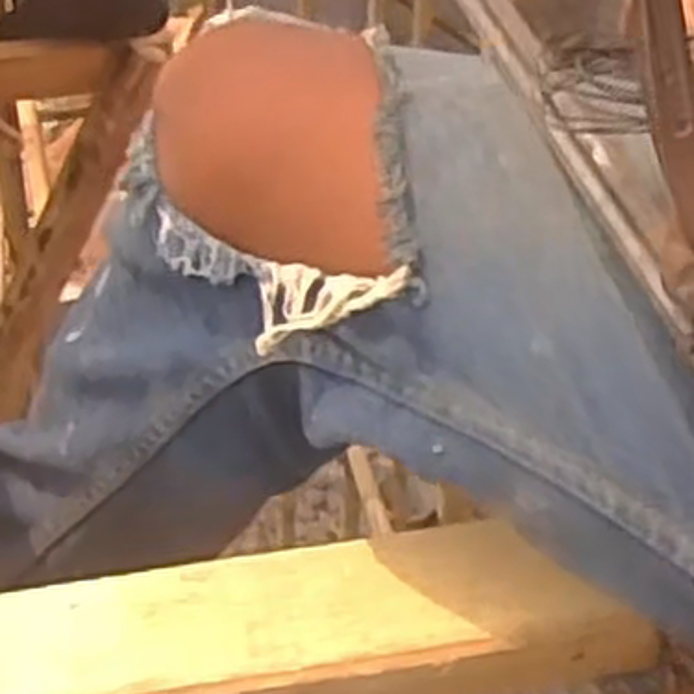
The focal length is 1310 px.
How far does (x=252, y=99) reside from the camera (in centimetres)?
46.6

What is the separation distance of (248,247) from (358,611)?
13.8 centimetres

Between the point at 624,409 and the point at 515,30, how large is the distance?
148 mm

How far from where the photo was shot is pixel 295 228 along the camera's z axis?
1.477 feet

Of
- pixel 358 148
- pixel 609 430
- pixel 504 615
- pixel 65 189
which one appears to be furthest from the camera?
pixel 65 189

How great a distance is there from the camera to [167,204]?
479 mm

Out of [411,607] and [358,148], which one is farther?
[411,607]

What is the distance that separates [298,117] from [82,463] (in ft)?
0.63

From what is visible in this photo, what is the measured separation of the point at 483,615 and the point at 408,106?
18.4 centimetres

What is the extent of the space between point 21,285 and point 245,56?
106.0cm

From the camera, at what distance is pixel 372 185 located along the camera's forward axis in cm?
43.1

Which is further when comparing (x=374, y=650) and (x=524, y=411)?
(x=374, y=650)

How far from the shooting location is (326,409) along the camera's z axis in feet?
1.49

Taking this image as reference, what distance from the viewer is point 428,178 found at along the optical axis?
1.408 ft

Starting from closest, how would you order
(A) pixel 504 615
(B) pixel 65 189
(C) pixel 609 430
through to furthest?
(C) pixel 609 430 → (A) pixel 504 615 → (B) pixel 65 189

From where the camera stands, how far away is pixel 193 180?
18.75 inches

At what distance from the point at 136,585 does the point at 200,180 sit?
151mm

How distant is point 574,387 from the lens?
40.4cm

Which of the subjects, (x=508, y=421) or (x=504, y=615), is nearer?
(x=508, y=421)

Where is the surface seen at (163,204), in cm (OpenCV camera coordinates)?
(-6.8, -5.3, 48.1)

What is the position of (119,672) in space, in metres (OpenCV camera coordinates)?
(-0.080, 0.114, 0.459)

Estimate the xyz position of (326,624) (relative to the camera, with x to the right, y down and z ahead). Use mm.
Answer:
(-8, 100, 480)

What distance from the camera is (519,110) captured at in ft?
1.44
